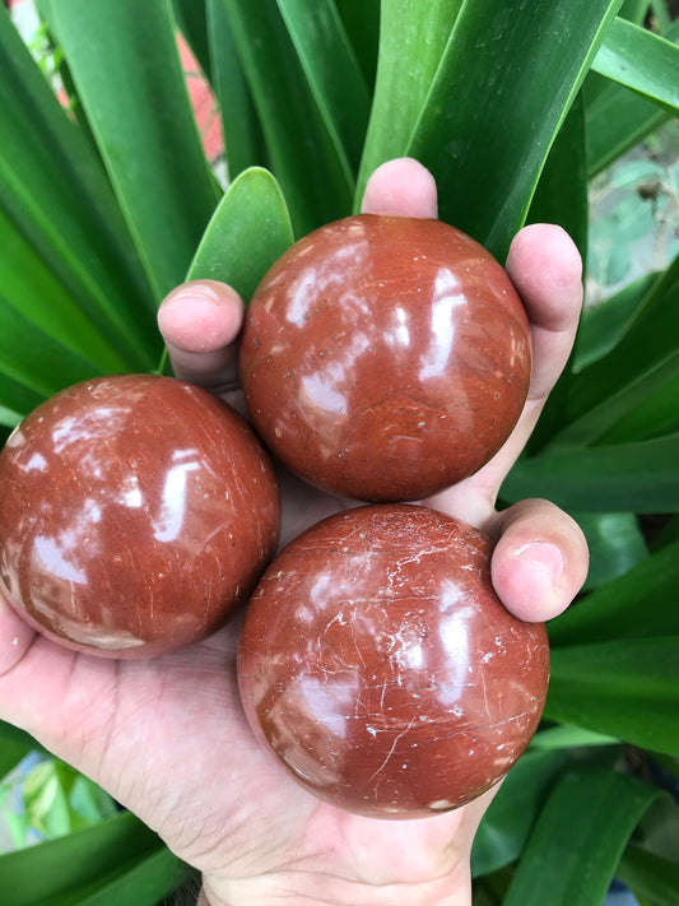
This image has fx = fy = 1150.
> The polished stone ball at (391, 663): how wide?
68 mm
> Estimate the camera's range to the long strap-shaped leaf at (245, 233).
283 mm
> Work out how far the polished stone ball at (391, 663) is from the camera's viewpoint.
242 mm
